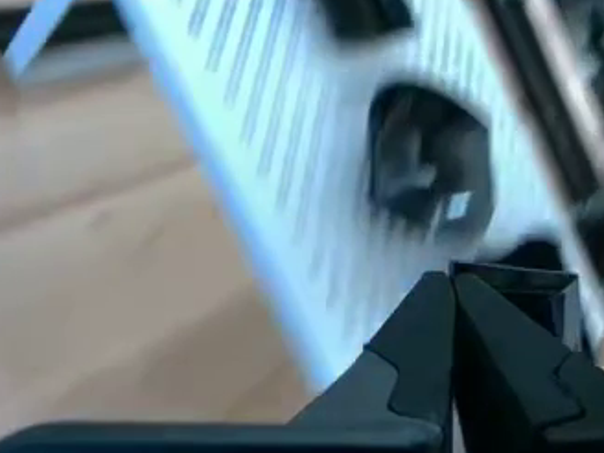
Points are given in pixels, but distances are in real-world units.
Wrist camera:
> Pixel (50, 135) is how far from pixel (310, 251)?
0.186 m
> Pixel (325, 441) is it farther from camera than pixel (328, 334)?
no
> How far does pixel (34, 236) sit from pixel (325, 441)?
0.346 m
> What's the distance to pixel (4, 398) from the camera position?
0.325 m
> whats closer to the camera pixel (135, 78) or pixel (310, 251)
pixel (310, 251)
